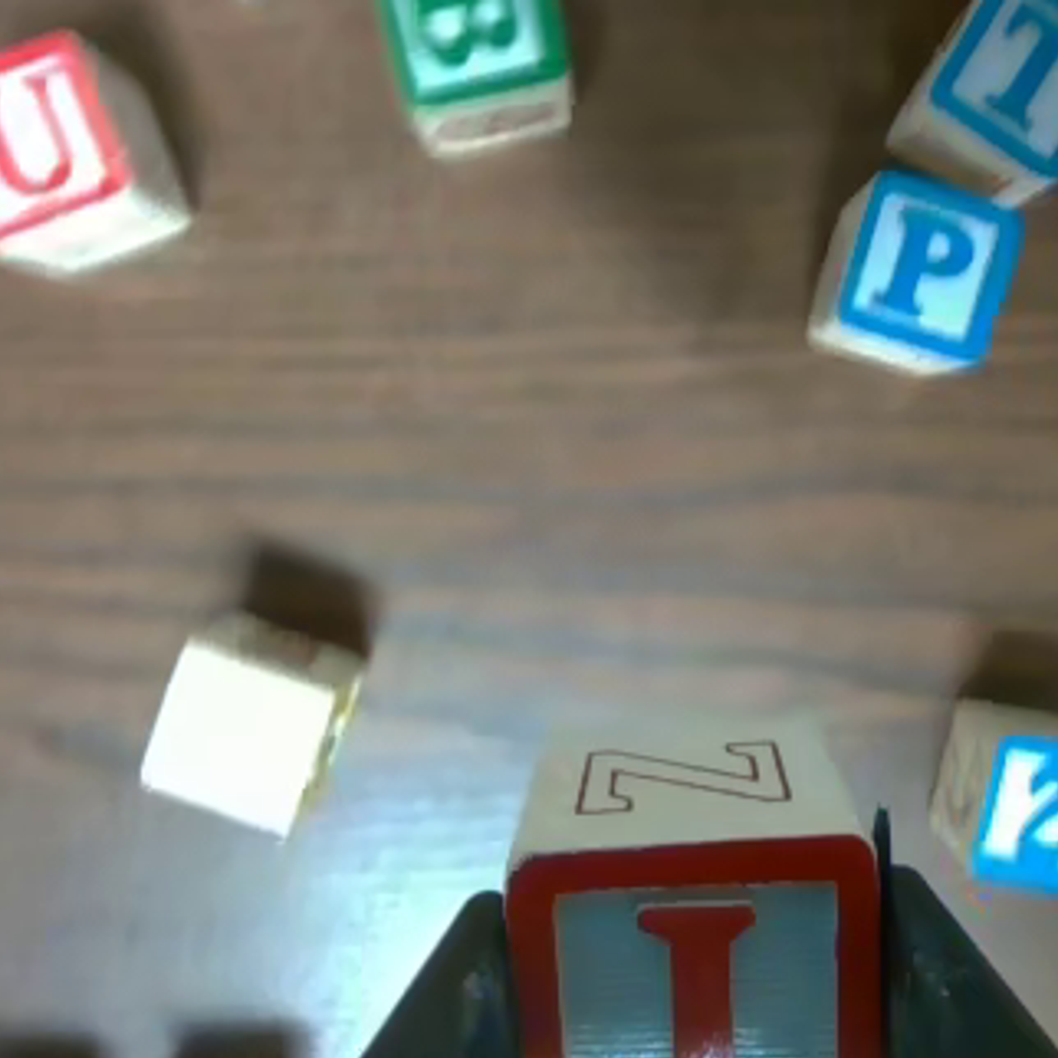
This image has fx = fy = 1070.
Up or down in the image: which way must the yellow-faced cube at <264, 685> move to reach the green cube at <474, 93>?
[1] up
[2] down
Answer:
1
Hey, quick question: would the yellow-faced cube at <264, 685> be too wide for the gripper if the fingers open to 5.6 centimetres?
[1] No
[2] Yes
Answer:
1
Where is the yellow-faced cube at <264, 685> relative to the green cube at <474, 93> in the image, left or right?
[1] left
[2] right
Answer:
1
